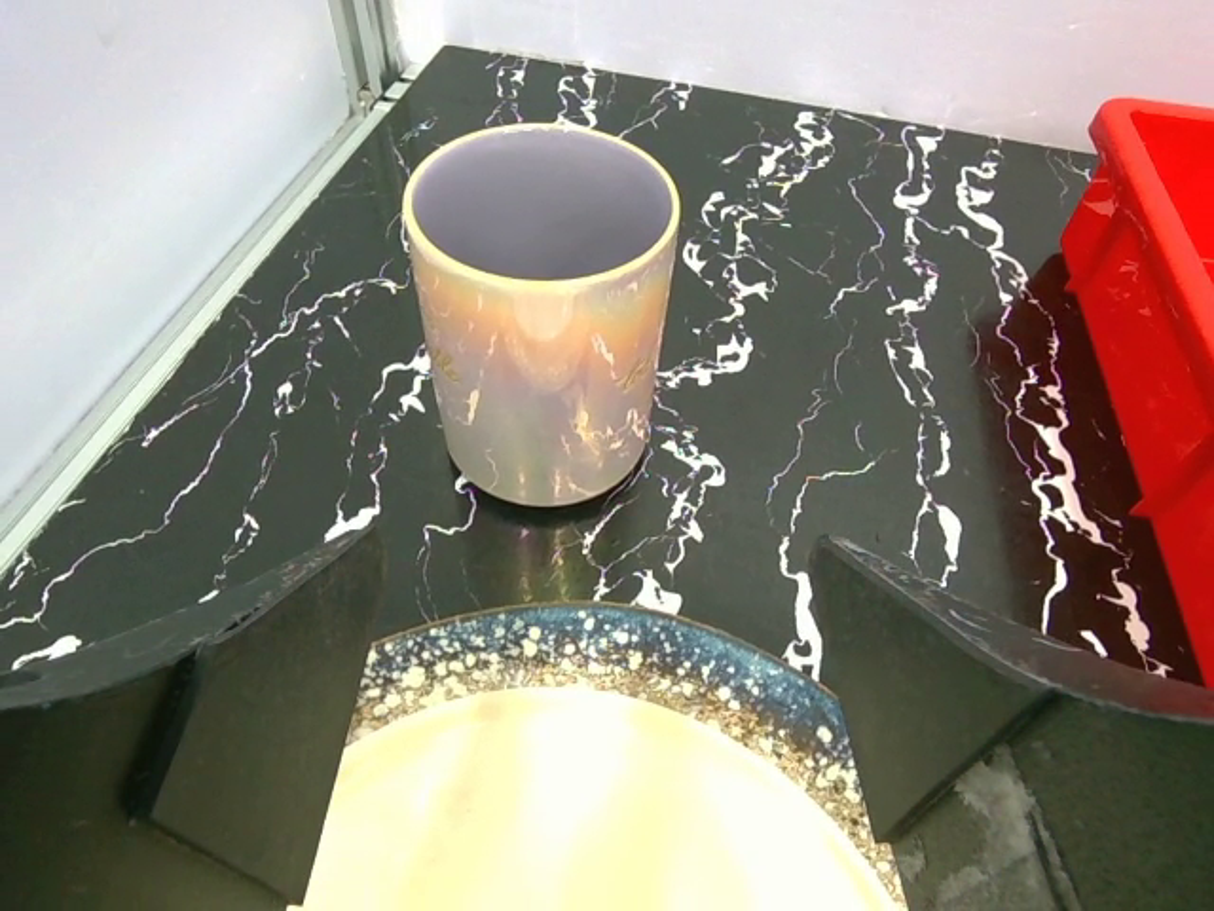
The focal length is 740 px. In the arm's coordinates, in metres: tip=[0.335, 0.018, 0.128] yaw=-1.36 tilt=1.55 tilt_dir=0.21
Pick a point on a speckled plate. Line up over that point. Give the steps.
Speckled plate: at (664, 659)
Where the gripper would land: (585, 740)
Error right in the picture ≈ 0.025 m
Error up in the picture ≈ 0.025 m
Picture right, in the arm's axes = (cos(yaw), sin(yaw)) = (cos(-1.36), sin(-1.36)) = (0.209, -0.978)
Picture up, in the arm's axes = (-sin(yaw), cos(yaw)) = (0.978, 0.209)
Move = error right × picture right + error up × picture up = 0.025 × (0.209, -0.978) + 0.025 × (0.978, 0.209) = (0.030, -0.019) m
New position = tip + move = (0.335, 0.018) + (0.030, -0.019) = (0.365, -0.001) m
Distance to move = √(0.030² + (-0.019)²) = 0.036 m
Already lined up (within 0.02 m)? 0.036 ≥ 0.02, so no
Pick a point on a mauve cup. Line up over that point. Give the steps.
Mauve cup: at (541, 226)
Where the gripper would land: (585, 740)
Error right in the picture ≈ -0.023 m
Error up in the picture ≈ 0.161 m
Picture right, in the arm's axes = (cos(yaw), sin(yaw)) = (cos(-1.36), sin(-1.36)) = (0.209, -0.978)
Picture up, in the arm's axes = (-sin(yaw), cos(yaw)) = (0.978, 0.209)
Move = error right × picture right + error up × picture up = -0.023 × (0.209, -0.978) + 0.161 × (0.978, 0.209) = (0.153, 0.056) m
New position = tip + move = (0.335, 0.018) + (0.153, 0.056) = (0.488, 0.074) m
Distance to move = √(0.153² + 0.056²) = 0.163 m
Already lined up (within 0.02 m)? 0.163 ≥ 0.02, so no
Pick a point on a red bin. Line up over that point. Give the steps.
Red bin: at (1140, 232)
Where the gripper would land: (585, 740)
Error right in the picture ≈ 0.237 m
Error up in the picture ≈ 0.203 m
Picture right, in the arm's axes = (cos(yaw), sin(yaw)) = (cos(-1.36), sin(-1.36)) = (0.209, -0.978)
Picture up, in the arm's axes = (-sin(yaw), cos(yaw)) = (0.978, 0.209)
Move = error right × picture right + error up × picture up = 0.237 × (0.209, -0.978) + 0.203 × (0.978, 0.209) = (0.248, -0.189) m
New position = tip + move = (0.335, 0.018) + (0.248, -0.189) = (0.583, -0.171) m
Distance to move = √(0.248² + (-0.189)²) = 0.312 m
Already lined up (within 0.02 m)? 0.312 ≥ 0.02, so no
